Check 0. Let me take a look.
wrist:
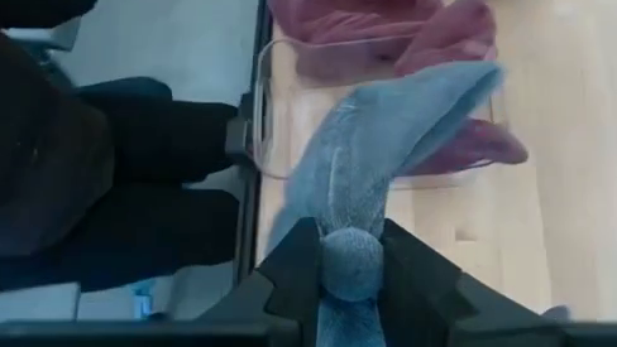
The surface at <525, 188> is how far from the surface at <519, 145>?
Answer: 13.4 centimeters
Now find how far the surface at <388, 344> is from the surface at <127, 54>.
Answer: 174.5 centimeters
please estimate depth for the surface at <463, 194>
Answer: 48.2 centimeters
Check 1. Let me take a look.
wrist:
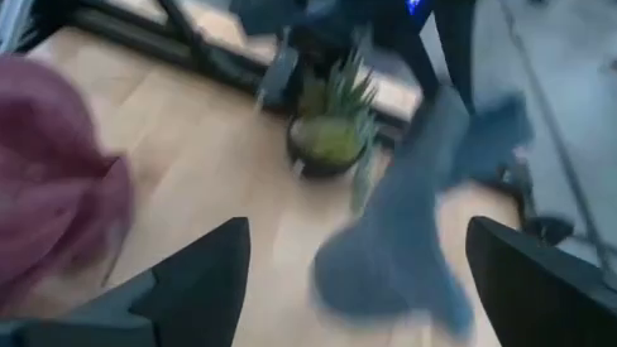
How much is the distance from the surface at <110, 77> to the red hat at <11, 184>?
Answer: 24.8 centimeters
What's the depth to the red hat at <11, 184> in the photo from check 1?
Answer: 33.2 centimeters
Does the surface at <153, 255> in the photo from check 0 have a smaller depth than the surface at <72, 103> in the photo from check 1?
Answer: no
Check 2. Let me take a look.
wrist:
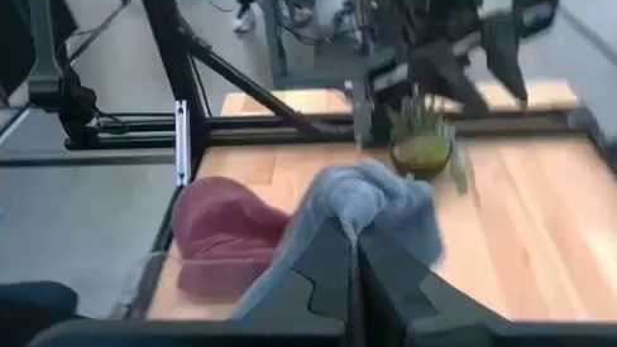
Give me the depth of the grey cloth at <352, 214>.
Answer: 10.2 centimeters
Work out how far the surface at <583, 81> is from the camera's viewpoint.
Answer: 247.3 centimeters
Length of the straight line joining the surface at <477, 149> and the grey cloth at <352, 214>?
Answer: 71.7 centimeters
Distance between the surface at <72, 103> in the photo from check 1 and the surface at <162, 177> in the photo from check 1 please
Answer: 12.1 centimeters
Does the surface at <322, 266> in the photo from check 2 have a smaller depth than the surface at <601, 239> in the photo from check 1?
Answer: yes
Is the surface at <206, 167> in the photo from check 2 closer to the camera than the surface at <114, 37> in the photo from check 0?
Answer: yes
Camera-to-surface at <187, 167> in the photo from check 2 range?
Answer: 73.6 centimeters
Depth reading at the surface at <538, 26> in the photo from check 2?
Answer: 38.1 centimeters
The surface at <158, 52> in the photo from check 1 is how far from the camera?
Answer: 58.5 centimeters
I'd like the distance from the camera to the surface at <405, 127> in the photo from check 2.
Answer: 68.0 centimeters
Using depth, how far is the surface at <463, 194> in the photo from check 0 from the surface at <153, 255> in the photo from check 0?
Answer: 58.3 centimeters
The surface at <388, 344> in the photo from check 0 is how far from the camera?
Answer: 9.3 centimeters
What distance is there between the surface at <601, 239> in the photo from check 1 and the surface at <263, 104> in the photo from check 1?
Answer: 229.3 centimeters
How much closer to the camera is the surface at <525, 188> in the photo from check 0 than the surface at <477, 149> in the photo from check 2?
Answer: 28.1 centimeters
